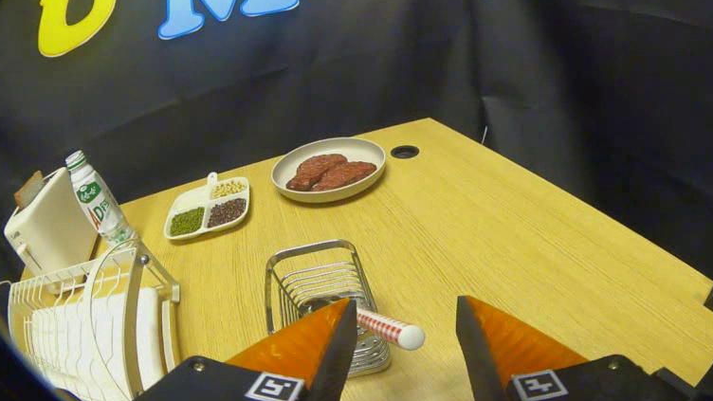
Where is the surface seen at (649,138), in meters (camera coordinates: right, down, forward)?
(0.616, -0.143, 0.426)

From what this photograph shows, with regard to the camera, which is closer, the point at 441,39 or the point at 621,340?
the point at 621,340

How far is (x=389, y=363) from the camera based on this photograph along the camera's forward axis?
21.8 cm

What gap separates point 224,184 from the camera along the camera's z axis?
54.7 cm

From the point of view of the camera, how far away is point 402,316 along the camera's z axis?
262 mm

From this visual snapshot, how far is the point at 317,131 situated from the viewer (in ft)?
2.599

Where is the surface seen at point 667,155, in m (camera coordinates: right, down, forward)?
(0.637, -0.096, 0.394)

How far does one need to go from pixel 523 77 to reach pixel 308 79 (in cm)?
58.4

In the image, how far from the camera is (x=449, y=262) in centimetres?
31.1

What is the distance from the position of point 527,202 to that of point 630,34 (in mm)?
513

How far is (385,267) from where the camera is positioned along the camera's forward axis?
0.326 m

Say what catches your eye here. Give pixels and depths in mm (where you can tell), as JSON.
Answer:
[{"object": "bottle", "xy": [98, 198]}, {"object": "white toaster", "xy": [49, 224]}, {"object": "spoon handle", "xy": [390, 328]}, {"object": "white dish rack", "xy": [89, 321]}, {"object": "wire basket", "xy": [321, 282]}, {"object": "wooden table", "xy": [516, 236], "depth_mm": 319}]

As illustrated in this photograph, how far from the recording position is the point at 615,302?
7.65 inches

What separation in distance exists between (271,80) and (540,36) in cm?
70.4

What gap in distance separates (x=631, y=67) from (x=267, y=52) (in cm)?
83.7

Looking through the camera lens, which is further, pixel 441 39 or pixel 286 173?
pixel 441 39

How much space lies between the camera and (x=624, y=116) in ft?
1.551

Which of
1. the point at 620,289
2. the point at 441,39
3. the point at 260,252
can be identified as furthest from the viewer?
the point at 441,39
